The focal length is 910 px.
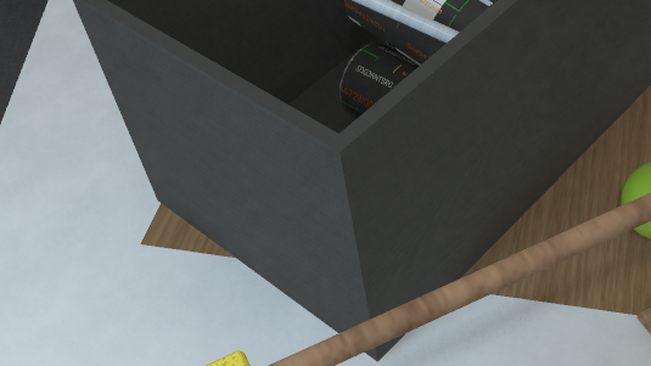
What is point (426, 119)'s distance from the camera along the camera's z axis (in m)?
0.550

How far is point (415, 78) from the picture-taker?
52.9 cm

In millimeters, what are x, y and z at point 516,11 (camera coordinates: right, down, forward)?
(119, -107, 570)

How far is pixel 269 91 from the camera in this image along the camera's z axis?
827 mm

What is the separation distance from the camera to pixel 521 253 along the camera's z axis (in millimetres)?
382

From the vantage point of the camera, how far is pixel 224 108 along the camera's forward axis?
0.572m

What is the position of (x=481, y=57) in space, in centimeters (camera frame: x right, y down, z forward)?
(9.6, -7.7, 56.4)

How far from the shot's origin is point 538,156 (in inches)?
27.54

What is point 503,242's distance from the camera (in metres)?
0.715

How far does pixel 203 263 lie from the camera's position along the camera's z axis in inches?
29.30

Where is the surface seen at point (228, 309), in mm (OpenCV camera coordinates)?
(-76, 99, 709)

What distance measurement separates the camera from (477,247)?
2.279ft
